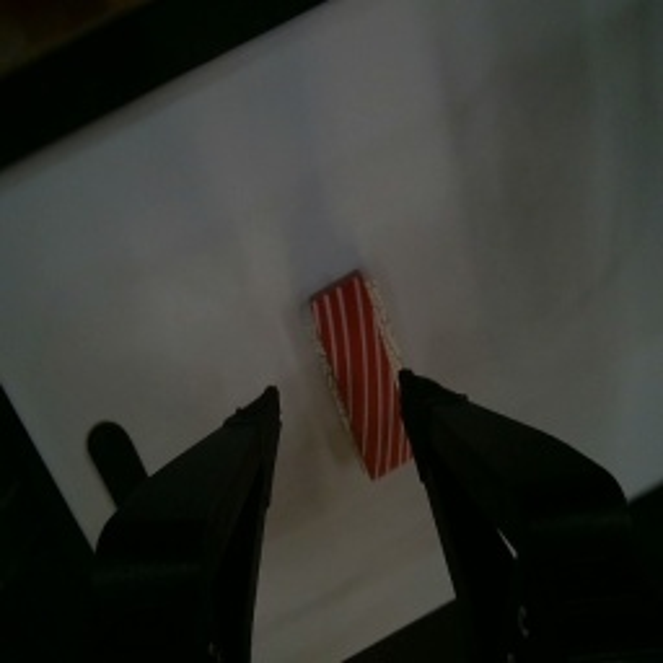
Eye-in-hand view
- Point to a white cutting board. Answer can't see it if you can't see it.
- 156,234
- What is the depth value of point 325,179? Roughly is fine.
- approx. 8 in
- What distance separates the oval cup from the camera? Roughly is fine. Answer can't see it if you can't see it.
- can't see it
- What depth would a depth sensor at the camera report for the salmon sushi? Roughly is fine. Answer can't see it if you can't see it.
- approx. 8 in
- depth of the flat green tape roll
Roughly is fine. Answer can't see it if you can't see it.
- can't see it
